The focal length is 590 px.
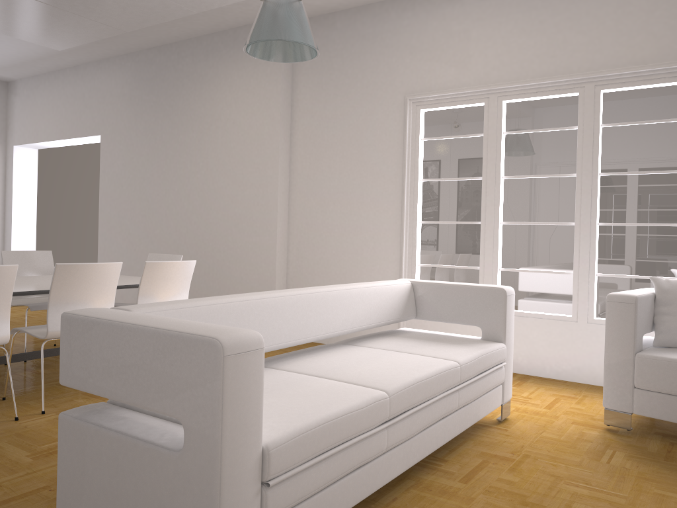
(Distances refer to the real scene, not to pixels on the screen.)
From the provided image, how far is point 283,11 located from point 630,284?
334cm

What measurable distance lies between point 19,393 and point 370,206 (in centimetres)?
343

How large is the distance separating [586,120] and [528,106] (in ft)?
1.68

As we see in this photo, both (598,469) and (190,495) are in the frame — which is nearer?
(190,495)

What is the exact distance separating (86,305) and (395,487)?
2333 millimetres

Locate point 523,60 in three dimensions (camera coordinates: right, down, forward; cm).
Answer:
(160, -156, 505)

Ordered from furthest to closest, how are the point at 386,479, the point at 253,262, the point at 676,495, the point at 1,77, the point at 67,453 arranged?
the point at 1,77 → the point at 253,262 → the point at 676,495 → the point at 386,479 → the point at 67,453

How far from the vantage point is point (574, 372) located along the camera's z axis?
4803mm

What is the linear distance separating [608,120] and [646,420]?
233 cm

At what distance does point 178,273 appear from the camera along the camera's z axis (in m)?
4.39

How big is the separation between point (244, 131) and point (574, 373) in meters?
4.20

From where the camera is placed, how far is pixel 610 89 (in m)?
4.69

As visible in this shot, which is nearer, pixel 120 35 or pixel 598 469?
pixel 598 469

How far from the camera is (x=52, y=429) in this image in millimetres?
3327

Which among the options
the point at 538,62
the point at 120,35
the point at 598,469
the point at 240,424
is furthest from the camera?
the point at 120,35

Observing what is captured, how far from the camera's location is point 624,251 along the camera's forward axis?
183 inches

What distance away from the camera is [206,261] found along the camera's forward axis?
695 cm

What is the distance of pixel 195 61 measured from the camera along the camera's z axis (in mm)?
7080

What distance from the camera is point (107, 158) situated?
26.4 ft

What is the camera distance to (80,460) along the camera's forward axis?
6.46 ft

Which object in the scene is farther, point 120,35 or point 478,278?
point 120,35

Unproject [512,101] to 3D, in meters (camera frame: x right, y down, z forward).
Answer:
(1.53, -1.23, 5.16)

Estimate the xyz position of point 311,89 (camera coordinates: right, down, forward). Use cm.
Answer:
(-30, -164, 633)
